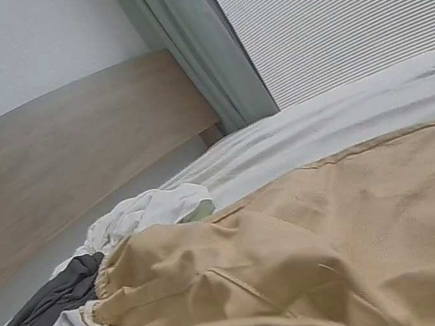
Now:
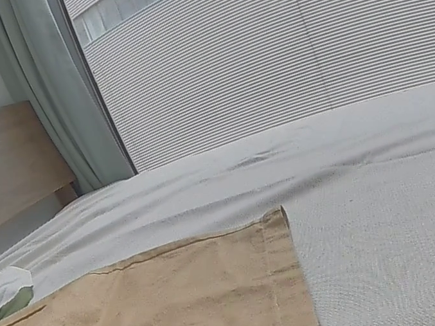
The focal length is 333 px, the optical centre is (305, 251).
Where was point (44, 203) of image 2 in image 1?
[190, 144]
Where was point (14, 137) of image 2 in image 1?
[157, 82]
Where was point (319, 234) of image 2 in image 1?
out of view
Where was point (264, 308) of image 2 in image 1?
out of view
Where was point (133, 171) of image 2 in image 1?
[277, 108]
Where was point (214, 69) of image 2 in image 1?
out of view
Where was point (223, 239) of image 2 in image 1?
out of view
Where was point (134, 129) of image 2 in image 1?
[276, 66]
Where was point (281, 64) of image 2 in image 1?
out of view
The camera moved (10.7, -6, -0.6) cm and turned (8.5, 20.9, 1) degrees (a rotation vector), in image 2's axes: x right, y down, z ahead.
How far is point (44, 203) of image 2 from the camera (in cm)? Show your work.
Same point in image 1: (190, 144)
Lens distortion: too large to triangulate
Estimated depth ≈ 110.2 cm
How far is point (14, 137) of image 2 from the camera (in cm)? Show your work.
Same point in image 1: (157, 82)
Lens distortion: too large to triangulate
Estimated depth ≈ 94.2 cm
